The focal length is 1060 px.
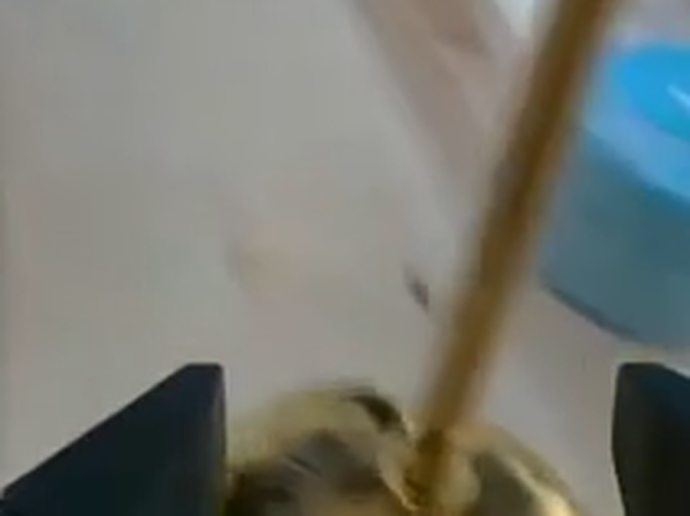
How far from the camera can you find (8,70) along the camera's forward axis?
0.23 m

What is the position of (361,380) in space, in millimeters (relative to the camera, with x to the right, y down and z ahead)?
(3, 21, 180)

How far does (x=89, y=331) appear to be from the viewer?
17.9 centimetres

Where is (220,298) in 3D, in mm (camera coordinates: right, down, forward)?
(-22, 7, 189)

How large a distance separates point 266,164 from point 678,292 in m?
0.09

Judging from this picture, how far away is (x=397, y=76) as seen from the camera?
25.0 centimetres

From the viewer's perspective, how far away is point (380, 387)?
179 millimetres

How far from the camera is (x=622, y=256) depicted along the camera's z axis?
7.31 inches

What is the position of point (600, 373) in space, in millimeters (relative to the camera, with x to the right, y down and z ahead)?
(45, 20, 189)

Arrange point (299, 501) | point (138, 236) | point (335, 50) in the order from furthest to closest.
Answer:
1. point (335, 50)
2. point (138, 236)
3. point (299, 501)

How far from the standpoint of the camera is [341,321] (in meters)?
0.19

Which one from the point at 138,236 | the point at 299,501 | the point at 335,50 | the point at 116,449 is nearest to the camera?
the point at 116,449

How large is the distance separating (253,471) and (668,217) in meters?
0.08

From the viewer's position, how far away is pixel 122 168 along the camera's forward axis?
0.693 feet

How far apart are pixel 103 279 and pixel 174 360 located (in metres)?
0.02

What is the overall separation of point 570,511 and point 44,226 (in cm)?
10.6

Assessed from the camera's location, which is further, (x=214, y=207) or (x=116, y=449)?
(x=214, y=207)

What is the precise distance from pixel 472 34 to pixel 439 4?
14 mm

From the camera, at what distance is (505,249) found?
0.343 feet

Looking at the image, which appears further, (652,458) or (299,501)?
(299,501)

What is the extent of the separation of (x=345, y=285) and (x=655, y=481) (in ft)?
0.34

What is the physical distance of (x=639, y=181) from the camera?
6.88 inches

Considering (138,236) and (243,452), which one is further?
(138,236)
